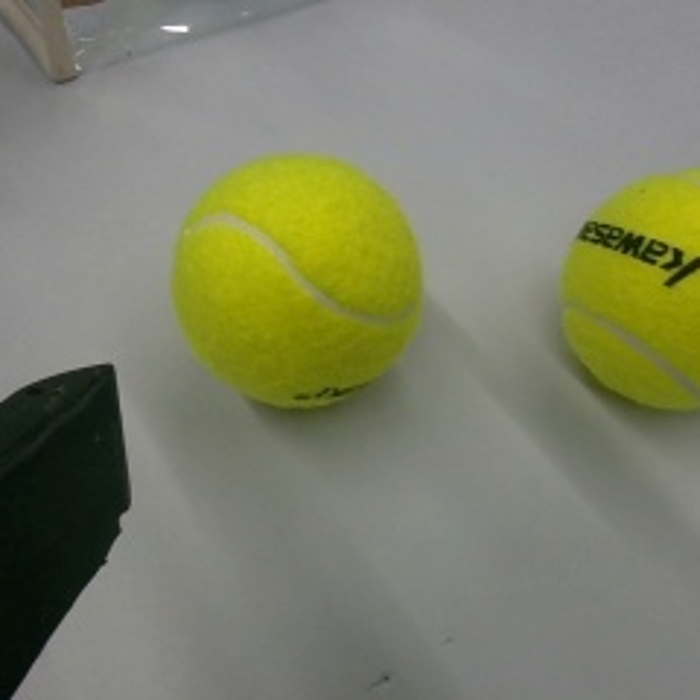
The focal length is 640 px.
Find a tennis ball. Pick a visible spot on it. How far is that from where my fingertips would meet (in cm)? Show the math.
Where the fingertips would meet: at (428, 386), depth ~ 11.2 cm
Tennis ball: at (695, 281), depth ~ 15.0 cm
Ahead = object depth - fingertip depth = 15.0 - 11.2 = 3.8 cm
Right of the fingertips ~ 6.6 cm
Down from the fingertips ~ -2.3 cm
Total distance = sqrt(ahead**2 + right**2 + down**2) = sqrt(3.8**2 + 6.6**2 + (-2.3)**2) = 8.0 cm
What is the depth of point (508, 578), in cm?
16.5
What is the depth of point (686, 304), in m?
0.151
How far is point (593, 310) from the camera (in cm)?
16.8
